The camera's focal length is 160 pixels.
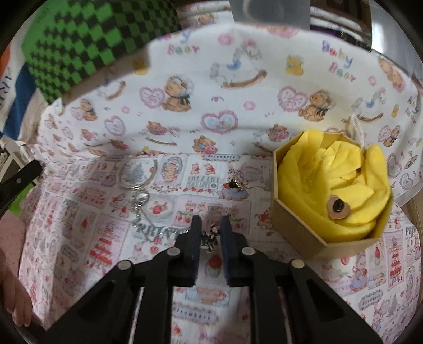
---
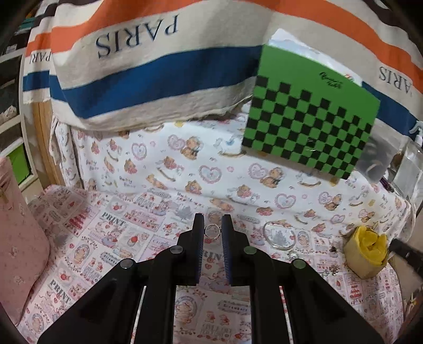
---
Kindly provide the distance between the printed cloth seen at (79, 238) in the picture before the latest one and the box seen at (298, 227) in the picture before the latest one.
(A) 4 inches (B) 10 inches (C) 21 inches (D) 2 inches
(B)
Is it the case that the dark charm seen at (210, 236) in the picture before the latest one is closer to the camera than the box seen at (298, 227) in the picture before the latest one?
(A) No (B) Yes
(A)
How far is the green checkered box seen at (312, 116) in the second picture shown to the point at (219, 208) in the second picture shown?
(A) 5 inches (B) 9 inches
(B)
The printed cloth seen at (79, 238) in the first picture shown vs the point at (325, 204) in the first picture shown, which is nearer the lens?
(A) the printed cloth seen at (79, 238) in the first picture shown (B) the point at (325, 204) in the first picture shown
(B)
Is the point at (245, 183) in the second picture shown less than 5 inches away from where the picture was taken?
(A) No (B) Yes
(A)
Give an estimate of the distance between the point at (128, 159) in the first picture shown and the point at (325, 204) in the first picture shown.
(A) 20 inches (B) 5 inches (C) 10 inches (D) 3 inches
(C)
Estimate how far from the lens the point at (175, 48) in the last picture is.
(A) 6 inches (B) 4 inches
(A)
